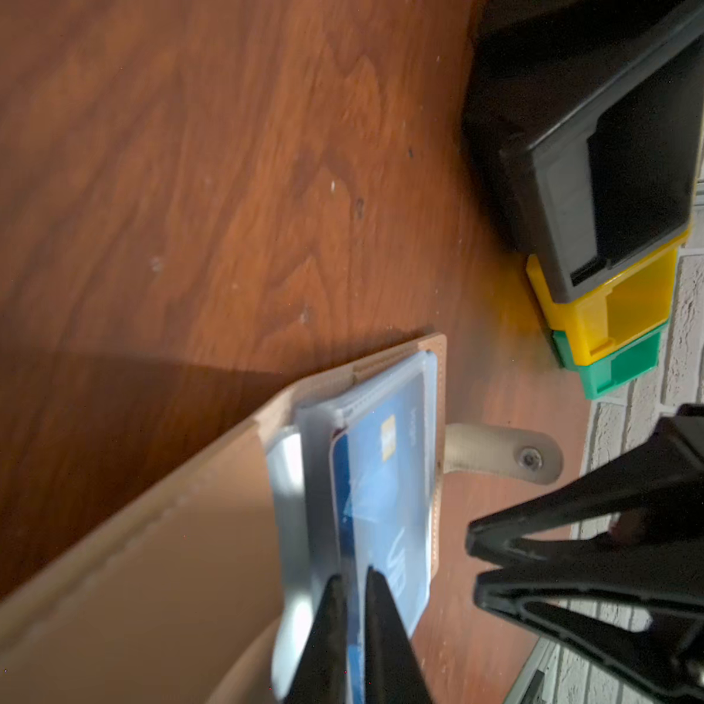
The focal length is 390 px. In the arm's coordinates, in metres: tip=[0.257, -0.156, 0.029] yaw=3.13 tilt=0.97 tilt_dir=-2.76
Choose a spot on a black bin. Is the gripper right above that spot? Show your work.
Black bin: pixel (588, 79)
Where the gripper would land: (316, 574)
Offset right in the image ≈ 0.083 m
Offset up in the image ≈ 0.129 m
Image right, in the arm's axes = (cos(yaw), sin(yaw)) = (cos(3.13), sin(3.13)) = (-1.000, 0.012)
Image up, in the arm's axes = (-sin(yaw), cos(yaw)) = (-0.012, -1.000)
Move = offset right × image right + offset up × image up = 0.083 × (-1.000, 0.012) + 0.129 × (-0.012, -1.000) = (-0.085, -0.128) m
Goal = tip + move = (0.257, -0.156) + (-0.085, -0.128) = (0.172, -0.284) m
Length of the move = √((-0.085)² + (-0.128)²) = 0.154 m
Lined up (within 0.02 m)? 0.154 ≥ 0.02, so no
